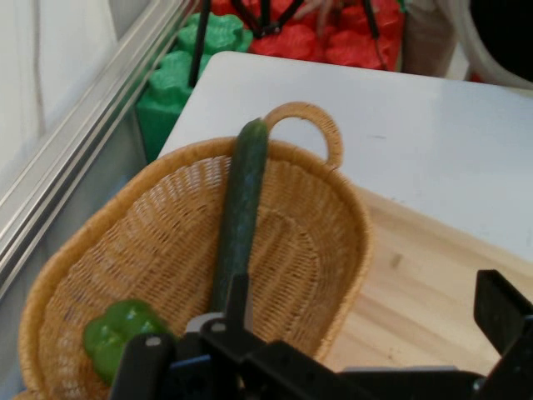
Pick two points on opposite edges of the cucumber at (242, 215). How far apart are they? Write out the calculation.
Physical span ≈ 3.5 cm
Edge pixels: (222, 212), (255, 218)
Span in pixels = √((255 - 222)² + (218 - 212)²) = 34 px
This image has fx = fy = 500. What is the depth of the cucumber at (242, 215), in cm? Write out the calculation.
Depth = focal length × physical span / span in pixels = 500 × 3.5 / 34 = 51.5 cm
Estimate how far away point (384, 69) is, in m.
0.932
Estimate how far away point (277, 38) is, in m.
0.985
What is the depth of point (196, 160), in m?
0.577
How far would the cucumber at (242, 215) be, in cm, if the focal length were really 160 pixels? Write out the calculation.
Depth = focal length × physical span / span in pixels = 160 × 3.5 / 34 = 16.5 cm
